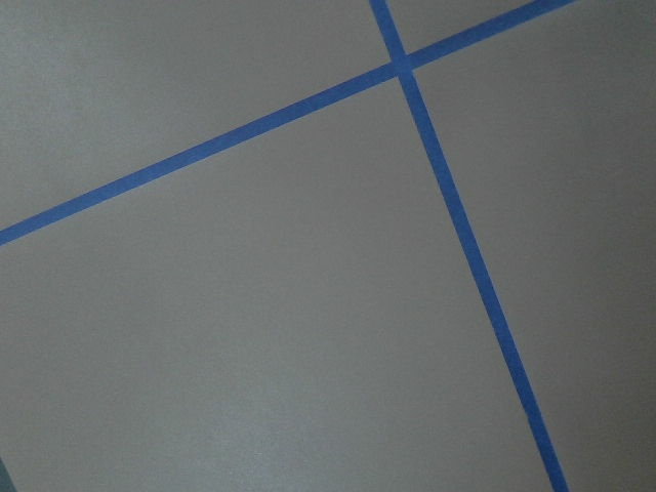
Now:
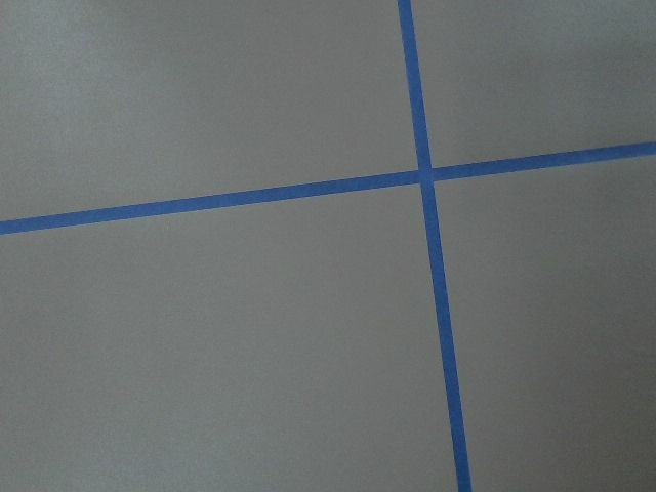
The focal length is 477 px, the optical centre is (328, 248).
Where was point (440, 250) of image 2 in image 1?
[437, 144]
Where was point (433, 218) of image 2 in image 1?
[421, 111]
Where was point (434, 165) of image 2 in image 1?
[407, 51]
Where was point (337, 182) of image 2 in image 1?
[308, 101]
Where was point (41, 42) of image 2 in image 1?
out of view
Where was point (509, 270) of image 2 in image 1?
[518, 144]
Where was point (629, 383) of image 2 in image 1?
out of view
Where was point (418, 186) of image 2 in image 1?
[396, 79]
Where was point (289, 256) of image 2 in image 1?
[280, 194]
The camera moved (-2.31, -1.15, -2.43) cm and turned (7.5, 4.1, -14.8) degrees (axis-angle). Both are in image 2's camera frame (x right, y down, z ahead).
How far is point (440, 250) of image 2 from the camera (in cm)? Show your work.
In image 1: (437, 144)
Lens distortion: small
Without the rotation = (437, 144) rotated by (-7.5, -4.1, 14.8) degrees = (415, 234)
Disparity in x = 415 - 440 = -25 px
Pixels from centre = 415 - 328 = 87 px
Depth = (focal length * move right - pixels from centre * move ahead) / disparity = (477 * (-2.31) - 87 * (-2.43)) / (-25) = (-1101.87 - (-211.41)) / (-25) = -890.46 / (-25) = 35.6 cm
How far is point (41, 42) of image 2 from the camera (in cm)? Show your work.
In image 1: out of view, so can't triangulate
Depth by eye ≈ 37.1 cm
